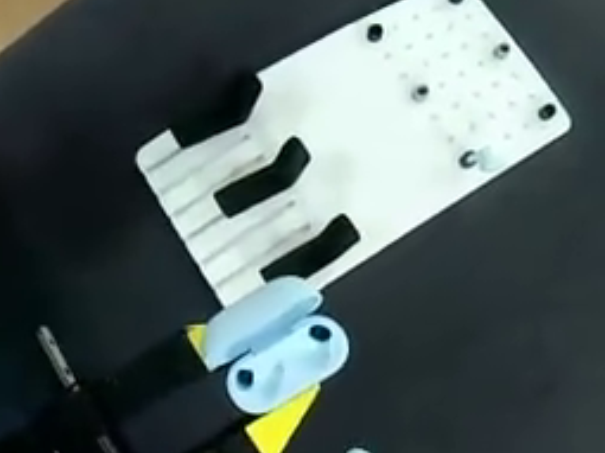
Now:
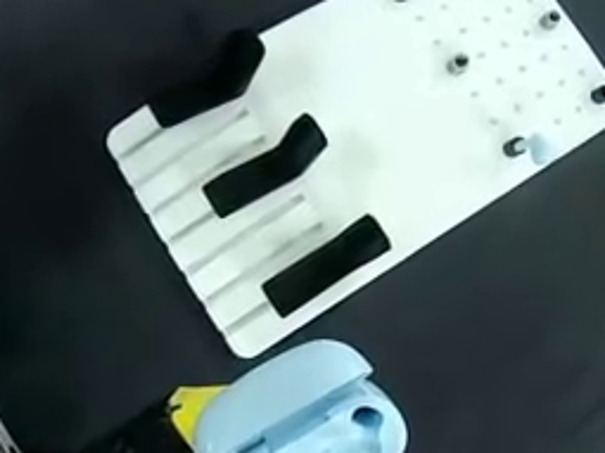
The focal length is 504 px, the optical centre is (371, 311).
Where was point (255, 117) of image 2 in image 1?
[255, 139]
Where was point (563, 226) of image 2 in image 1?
[514, 225]
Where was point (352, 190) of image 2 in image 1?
[334, 197]
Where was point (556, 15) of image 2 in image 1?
[507, 47]
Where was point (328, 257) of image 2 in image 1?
[313, 249]
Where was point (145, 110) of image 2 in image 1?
[168, 133]
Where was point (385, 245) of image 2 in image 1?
[356, 237]
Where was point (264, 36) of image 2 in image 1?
[261, 75]
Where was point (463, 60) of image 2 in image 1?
[425, 89]
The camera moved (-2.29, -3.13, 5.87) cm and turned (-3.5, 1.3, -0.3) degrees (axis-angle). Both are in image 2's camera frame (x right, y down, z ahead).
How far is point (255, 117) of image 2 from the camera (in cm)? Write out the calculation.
In image 1: (255, 139)
Lens distortion: too large to triangulate
Depth by eye ~ 26.2 cm
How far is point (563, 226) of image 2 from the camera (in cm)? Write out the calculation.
In image 1: (514, 225)
Lens distortion: too large to triangulate
Depth by eye ~ 29.6 cm
